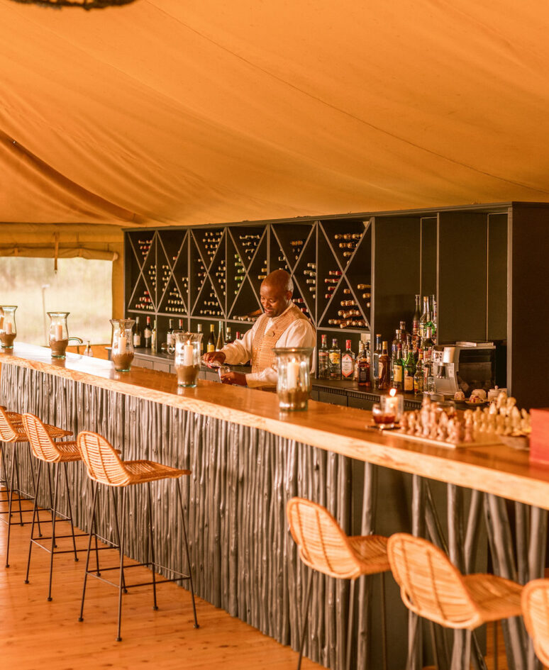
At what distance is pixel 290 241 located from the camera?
6859 mm

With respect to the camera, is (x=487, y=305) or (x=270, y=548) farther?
(x=487, y=305)

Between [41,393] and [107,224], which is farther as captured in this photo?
[107,224]

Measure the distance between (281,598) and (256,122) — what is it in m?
2.66

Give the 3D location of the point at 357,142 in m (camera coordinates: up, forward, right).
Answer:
(1.11, 4.98, 0.48)

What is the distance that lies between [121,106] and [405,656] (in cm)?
367

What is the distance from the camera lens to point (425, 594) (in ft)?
8.06

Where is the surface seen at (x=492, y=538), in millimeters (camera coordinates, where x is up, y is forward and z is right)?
(-662, 2803, 709)

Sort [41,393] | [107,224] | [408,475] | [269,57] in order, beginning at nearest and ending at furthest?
[408,475]
[269,57]
[41,393]
[107,224]

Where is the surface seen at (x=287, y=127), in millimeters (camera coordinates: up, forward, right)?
(1197, 4984, 76)

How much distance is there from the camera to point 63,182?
805 centimetres

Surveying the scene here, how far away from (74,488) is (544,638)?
4170 millimetres

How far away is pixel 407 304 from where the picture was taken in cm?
586

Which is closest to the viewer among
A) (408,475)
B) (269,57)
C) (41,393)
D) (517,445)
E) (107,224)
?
(517,445)

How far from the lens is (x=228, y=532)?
13.8ft

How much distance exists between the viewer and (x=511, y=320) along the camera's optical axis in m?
4.68

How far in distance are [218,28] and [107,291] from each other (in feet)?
23.2

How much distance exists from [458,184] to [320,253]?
3.98ft

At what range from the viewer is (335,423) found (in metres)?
3.21

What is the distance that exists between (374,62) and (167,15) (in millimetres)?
945

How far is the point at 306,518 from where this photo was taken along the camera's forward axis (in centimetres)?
287

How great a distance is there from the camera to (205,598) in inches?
173

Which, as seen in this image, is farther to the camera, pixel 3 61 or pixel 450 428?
pixel 3 61
